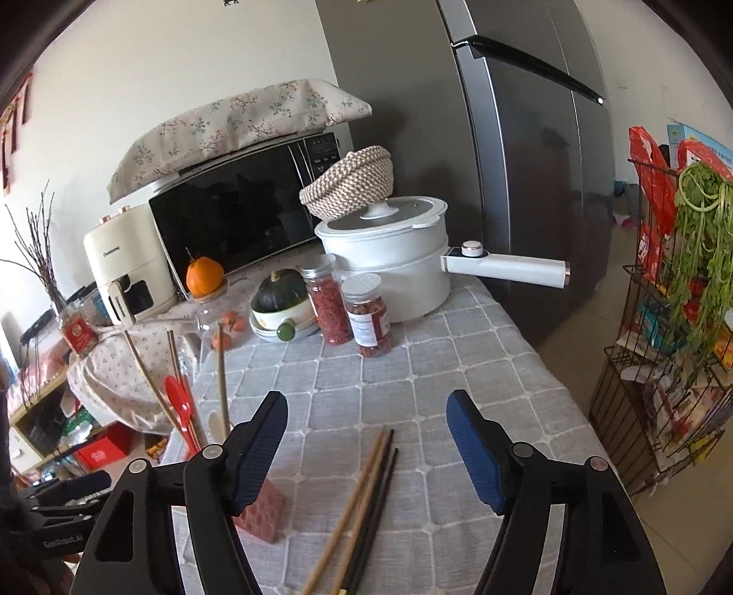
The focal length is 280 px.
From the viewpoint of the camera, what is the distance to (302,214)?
0.61 m

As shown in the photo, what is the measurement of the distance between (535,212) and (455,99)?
0.29 metres

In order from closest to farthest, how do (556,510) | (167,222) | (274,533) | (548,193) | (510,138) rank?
(556,510)
(274,533)
(510,138)
(167,222)
(548,193)

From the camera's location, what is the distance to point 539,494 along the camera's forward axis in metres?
0.05

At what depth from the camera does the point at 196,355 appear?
58.5 cm

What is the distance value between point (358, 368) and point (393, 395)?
0.256 feet

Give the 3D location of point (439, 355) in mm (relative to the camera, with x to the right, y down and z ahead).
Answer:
(104, 50, 406)

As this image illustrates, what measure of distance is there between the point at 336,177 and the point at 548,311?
0.67 m

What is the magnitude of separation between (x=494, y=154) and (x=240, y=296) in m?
0.58

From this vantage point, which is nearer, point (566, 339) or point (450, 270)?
point (450, 270)

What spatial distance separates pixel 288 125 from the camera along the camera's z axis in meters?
0.47

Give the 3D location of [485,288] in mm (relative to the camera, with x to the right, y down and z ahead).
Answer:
(240, -69, 540)

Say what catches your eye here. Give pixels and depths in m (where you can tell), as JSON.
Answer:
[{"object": "long handle", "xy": [513, 269], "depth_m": 0.380}, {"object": "holder", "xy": [263, 504], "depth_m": 0.226}, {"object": "squash", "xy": [279, 302], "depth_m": 0.489}, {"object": "wire rack", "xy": [673, 366]}, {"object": "loose chopsticks", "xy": [367, 498], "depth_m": 0.246}]

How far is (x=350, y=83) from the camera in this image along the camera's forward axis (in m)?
0.64

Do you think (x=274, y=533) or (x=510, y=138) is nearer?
(x=274, y=533)

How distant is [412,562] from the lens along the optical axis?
18.4 centimetres

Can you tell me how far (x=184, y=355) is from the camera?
0.58m

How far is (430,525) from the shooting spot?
21.3 cm
